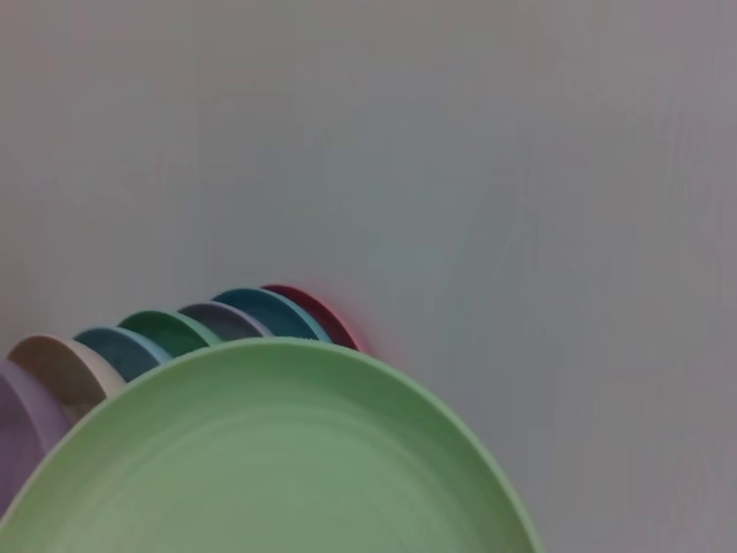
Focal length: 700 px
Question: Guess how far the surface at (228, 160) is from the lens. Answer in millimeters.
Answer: Close to 527 millimeters.

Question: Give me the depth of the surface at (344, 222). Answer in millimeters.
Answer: 477 millimeters from the camera.

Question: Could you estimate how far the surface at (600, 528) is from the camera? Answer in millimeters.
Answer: 403 millimeters from the camera.

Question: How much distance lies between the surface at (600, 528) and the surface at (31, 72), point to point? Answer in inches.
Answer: The distance is about 23.4 inches.

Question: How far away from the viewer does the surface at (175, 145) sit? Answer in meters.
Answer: It's roughly 0.555 meters from the lens.

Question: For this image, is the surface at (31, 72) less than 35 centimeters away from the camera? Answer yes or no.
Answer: No

